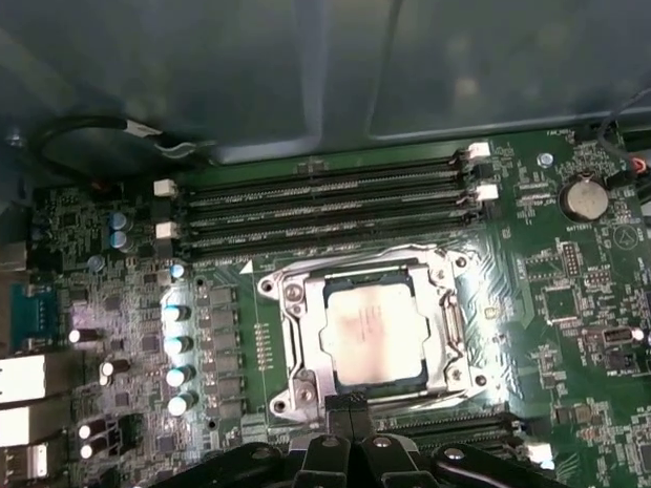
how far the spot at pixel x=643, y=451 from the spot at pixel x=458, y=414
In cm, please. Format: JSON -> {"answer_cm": 8.7}
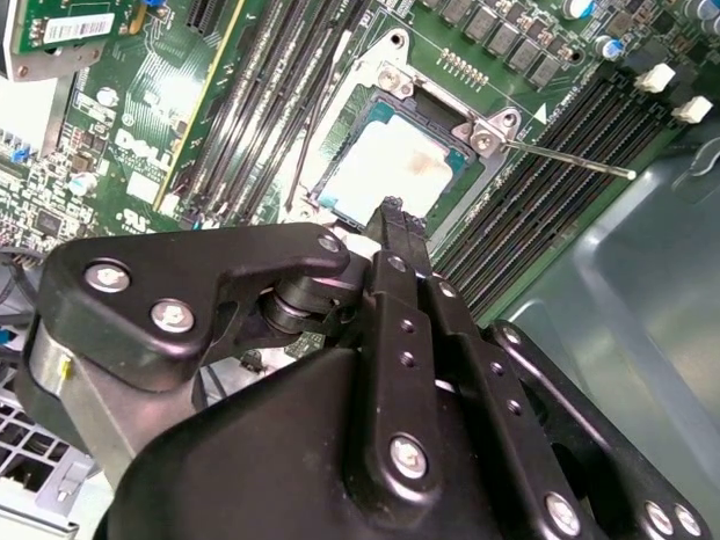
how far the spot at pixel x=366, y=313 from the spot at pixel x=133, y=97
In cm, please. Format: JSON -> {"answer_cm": 15.9}
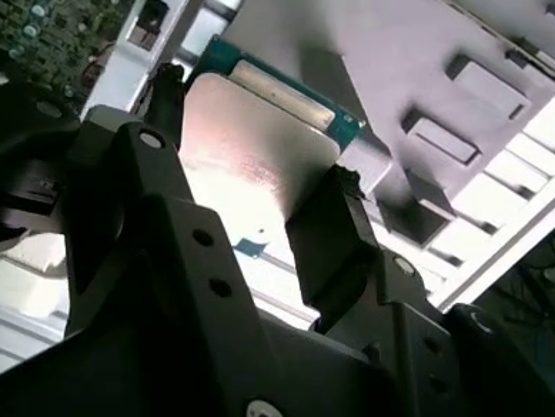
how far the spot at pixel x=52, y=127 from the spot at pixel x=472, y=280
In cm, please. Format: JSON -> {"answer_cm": 47.3}
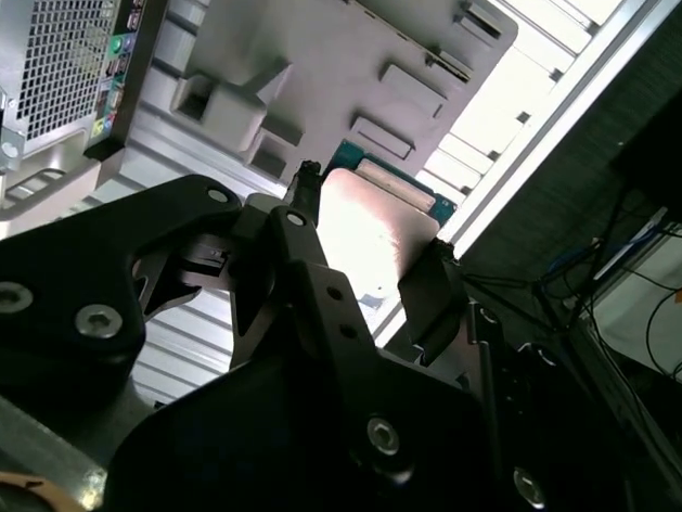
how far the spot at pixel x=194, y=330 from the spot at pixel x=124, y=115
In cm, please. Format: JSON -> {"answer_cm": 25.7}
